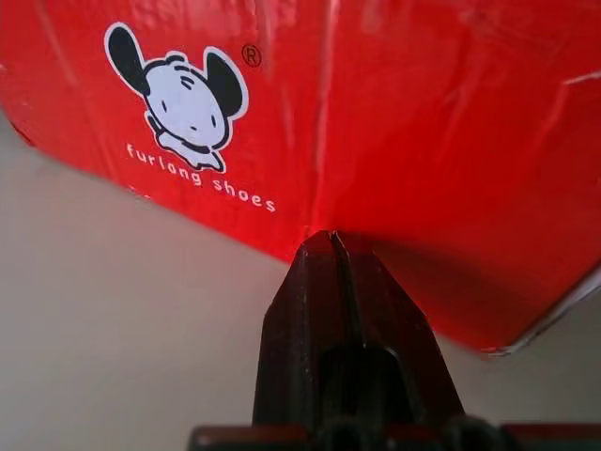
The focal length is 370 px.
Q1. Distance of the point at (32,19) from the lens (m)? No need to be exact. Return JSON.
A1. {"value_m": 0.10}

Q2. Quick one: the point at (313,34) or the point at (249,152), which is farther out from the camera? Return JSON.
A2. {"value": "point at (249,152)"}

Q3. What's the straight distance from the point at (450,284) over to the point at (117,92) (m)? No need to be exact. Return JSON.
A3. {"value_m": 0.10}

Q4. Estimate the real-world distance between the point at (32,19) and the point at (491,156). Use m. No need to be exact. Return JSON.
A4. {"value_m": 0.12}

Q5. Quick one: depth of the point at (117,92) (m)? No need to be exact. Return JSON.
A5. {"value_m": 0.10}

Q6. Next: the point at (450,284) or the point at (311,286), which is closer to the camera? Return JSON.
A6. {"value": "point at (311,286)"}

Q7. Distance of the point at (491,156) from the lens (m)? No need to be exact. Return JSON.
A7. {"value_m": 0.07}

